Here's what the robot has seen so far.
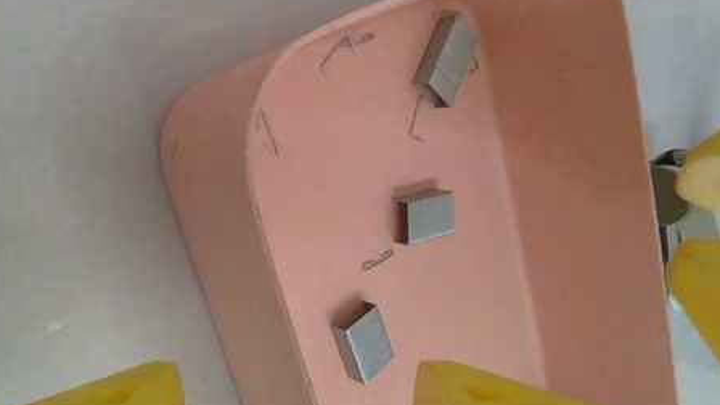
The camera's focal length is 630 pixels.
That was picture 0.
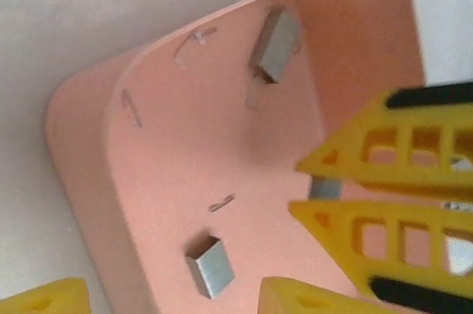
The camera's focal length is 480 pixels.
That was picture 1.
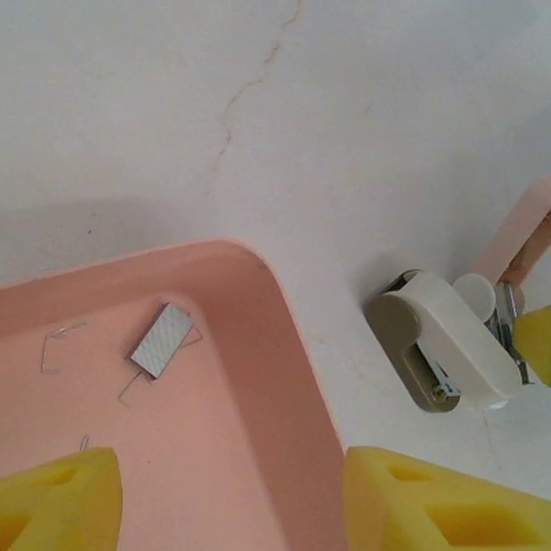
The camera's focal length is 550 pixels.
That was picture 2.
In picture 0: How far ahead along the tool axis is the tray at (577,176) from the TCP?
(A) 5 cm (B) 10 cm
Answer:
(B)
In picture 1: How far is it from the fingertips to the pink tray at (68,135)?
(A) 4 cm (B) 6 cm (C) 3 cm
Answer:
(A)
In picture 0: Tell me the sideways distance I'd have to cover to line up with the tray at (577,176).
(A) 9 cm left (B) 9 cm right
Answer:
(B)
